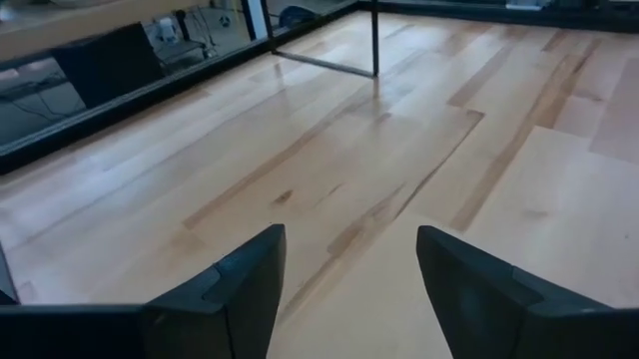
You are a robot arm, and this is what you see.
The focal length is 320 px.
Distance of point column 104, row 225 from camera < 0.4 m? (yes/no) Yes.
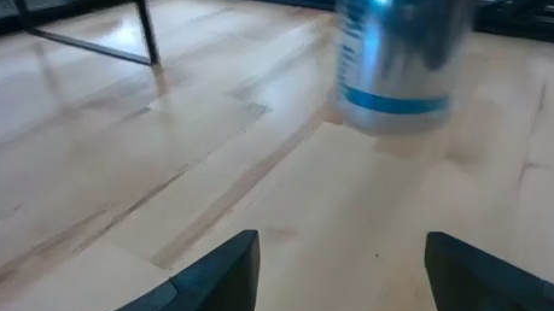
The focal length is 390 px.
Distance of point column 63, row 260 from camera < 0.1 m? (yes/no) No.
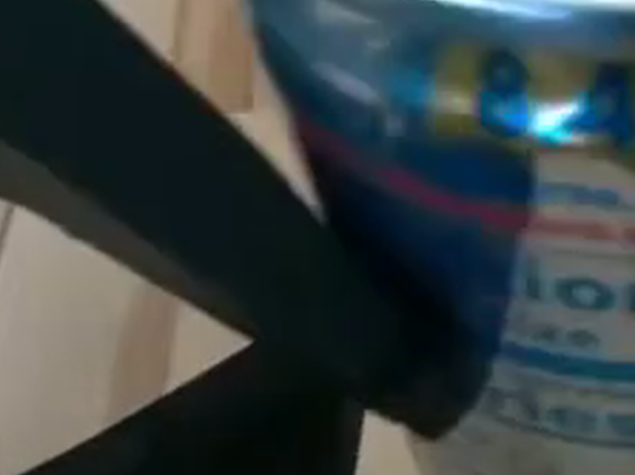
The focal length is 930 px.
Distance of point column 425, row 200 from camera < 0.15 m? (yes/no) Yes.
